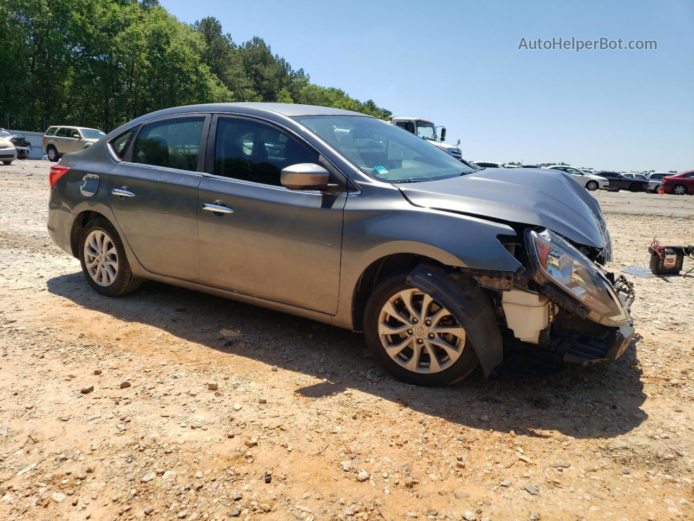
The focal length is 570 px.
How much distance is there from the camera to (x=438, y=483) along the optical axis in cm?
258

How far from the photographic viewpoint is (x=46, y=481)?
2.58 meters

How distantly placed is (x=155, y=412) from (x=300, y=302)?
118 centimetres

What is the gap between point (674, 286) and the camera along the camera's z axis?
5.96 metres

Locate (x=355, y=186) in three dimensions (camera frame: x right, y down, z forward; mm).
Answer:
(54, -477, 3705)

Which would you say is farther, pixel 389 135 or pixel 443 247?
pixel 389 135

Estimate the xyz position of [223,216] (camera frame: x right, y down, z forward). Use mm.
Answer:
(-903, -318, 4188)

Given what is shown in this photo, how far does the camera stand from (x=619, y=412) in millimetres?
3264

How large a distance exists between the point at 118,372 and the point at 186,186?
149cm

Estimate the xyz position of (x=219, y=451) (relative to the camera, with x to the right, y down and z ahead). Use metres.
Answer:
(-0.62, 0.93, 2.81)

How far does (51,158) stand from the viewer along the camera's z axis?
28.2 metres

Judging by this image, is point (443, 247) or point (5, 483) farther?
point (443, 247)

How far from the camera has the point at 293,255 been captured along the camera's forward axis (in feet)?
12.7

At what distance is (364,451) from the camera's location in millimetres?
2832

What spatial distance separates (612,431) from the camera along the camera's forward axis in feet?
10.0

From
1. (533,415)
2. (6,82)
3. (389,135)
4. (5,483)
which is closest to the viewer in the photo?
(5,483)

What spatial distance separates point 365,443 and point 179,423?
3.30ft

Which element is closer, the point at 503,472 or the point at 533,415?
the point at 503,472

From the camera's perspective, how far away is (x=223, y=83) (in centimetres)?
6912

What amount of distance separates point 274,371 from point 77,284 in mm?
2888

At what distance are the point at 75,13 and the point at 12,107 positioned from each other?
8324 mm

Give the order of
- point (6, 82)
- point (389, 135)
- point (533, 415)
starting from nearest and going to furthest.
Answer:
point (533, 415) < point (389, 135) < point (6, 82)

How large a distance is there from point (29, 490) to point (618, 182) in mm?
40088
